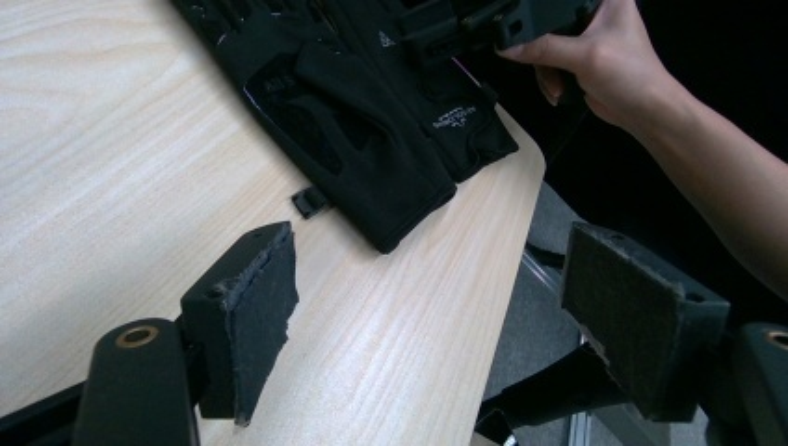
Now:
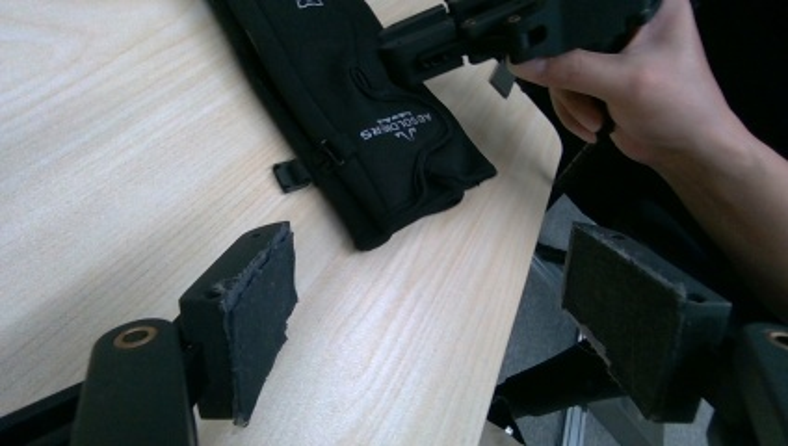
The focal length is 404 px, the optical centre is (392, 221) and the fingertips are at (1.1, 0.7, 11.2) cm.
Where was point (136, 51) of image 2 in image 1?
[124, 107]
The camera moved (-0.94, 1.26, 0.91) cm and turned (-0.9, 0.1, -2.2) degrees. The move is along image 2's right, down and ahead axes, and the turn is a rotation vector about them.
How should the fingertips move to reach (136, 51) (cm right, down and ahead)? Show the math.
In image 1: (124, 107)
Lens distortion: small
Corrected for the turn = (124, 107) rotated by (0.9, -0.1, 2.2) degrees = (126, 90)
Shift in y = 90 - 51 = 39 px
Pixels from centre = 90 - 221 = -131 px
Depth = (focal length * move down - pixels from centre * move ahead) / shift = (404 * 1.26 - (-131) * 0.91) / 39 = (509.04 - (-119.21)) / 39 = 628.25 / 39 = 16.1 cm
Right of the camera ≈ -10.3 cm
Down from the camera ≈ -6.9 cm
Offset = (right, down, depth) - fingertips = (-10.3, -6.9, 16.1) - (1.1, 0.7, 11.2) = (-11.4, -7.6, 4.9) cm
If I closed now, would that point be between the fingertips? no
